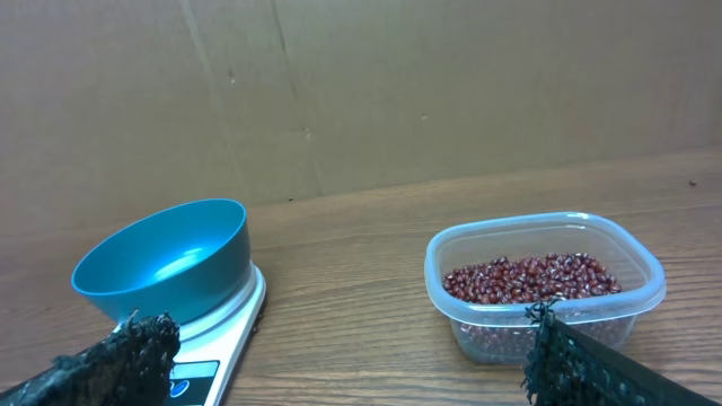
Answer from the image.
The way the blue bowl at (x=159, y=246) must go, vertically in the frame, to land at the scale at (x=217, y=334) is down.
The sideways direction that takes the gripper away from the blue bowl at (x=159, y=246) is right.
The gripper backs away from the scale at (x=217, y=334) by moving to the right.
